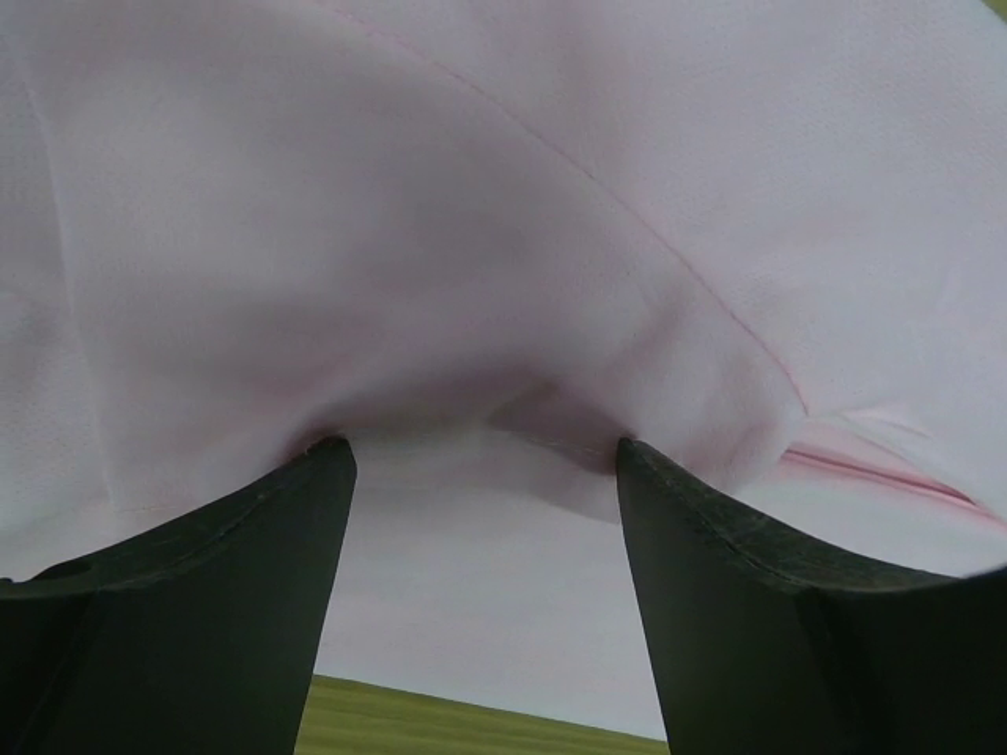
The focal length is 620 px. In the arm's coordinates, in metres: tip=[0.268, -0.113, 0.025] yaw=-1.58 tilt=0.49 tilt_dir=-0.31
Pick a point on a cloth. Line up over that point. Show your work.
Cloth: pixel (483, 239)
Going straight down, the gripper lands at: (477, 426)
Error right in the picture ≈ 0.003 m
Error up in the picture ≈ 0.049 m
Picture right, in the arm's axes = (cos(yaw), sin(yaw)) = (cos(-1.58), sin(-1.58)) = (-0.009, -1.000)
Picture up, in the arm's axes = (-sin(yaw), cos(yaw)) = (1.000, -0.009)
Move = error right · picture right + error up · picture up = 0.003 · (-0.009, -1.000) + 0.049 · (1.000, -0.009) = (0.049, -0.003) m
Goal = tip + move = (0.268, -0.113) + (0.049, -0.003) = (0.317, -0.116) m
Length of the move = √(0.049² + (-0.003)²) = 0.049 m
Lined up to begin with (within 0.02 m)? 0.049 ≥ 0.02, so no
